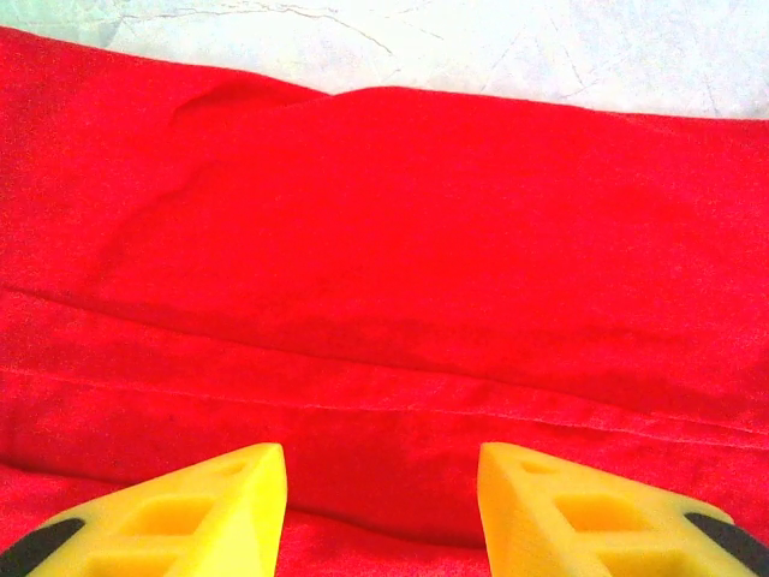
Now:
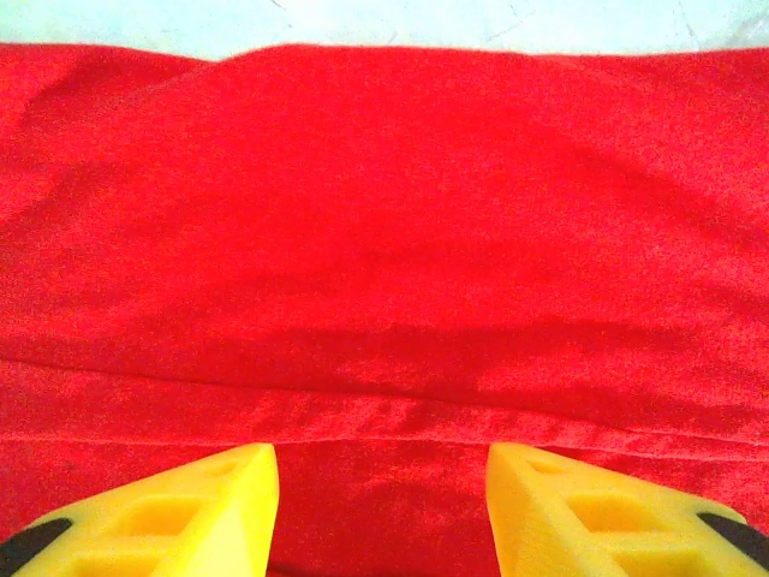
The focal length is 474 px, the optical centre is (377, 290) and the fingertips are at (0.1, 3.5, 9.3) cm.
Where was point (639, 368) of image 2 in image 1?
[659, 364]
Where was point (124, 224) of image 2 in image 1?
[235, 213]
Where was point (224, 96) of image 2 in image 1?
[336, 122]
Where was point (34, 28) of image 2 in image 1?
[189, 51]
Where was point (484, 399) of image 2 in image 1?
[522, 381]
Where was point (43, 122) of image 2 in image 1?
[186, 126]
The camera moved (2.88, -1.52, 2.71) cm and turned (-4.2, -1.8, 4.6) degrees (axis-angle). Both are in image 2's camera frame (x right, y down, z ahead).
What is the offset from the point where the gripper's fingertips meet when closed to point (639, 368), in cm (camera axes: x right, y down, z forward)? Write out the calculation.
In image 1: (659, 364)
Lens distortion: small
Without the rotation = (659, 364) rotated by (4.2, 1.8, -4.6) degrees = (681, 306)
Disparity in y = 306 - 368 = -62 px
Pixels from centre = 306 - 290 = 16 px
Depth = (focal length · move down - pixels from centre · move ahead) / disparity = (474 · (-1.52) - 16 · 2.71) / (-62) = (-720.48 - 43.36) / (-62) = -763.84 / (-62) = 12.3 cm
Right of the camera = (x - centre x) · depth / focal length = (639 - 377) · 12.3 / 474 = 6.8 cm
Down from the camera = (y - centre y) · depth / focal length = (368 - 290) · 12.3 / 474 = 2.0 cm
Offset = (right, down, depth) - fingertips = (6.8, 2.0, 12.3) - (0.1, 3.5, 9.3) = (6.7, -1.5, 3.0) cm
If I closed now, would that point be between the fingertips? no
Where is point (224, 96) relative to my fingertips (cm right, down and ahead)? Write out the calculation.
In image 1: (336, 122)
Lens distortion: small
Without the rotation = (336, 122) rotated by (4.2, 1.8, -4.6) degrees = (335, 86)
Disparity in x = 335 - 224 = 111 px
Pixels from centre = 335 - 377 = -42 px
Depth = (focal length · move right - pixels from centre · move ahead) / disparity = (474 · 2.88 - (-42) · 2.71) / 111 = (1365.12 - (-113.82)) / 111 = 1478.94 / 111 = 13.3 cm
Right of the camera = (x - centre x) · depth / focal length = (224 - 377) · 13.3 / 474 = -4.3 cm
Down from the camera = (y - centre y) · depth / focal length = (96 - 290) · 13.3 / 474 = -5.4 cm
Offset = (right, down, depth) - fingertips = (-4.3, -5.4, 13.3) - (0.1, 3.5, 9.3) = (-4.4, -8.9, 4.0) cm
If I closed now, would that point be between the fingertips? no
